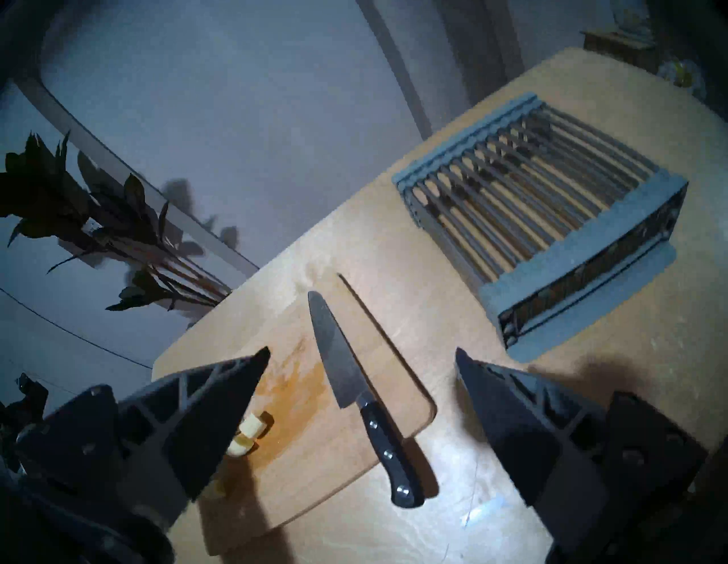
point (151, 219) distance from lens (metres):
1.2
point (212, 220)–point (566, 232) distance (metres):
1.7
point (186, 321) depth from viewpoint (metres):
1.9
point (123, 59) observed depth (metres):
0.9
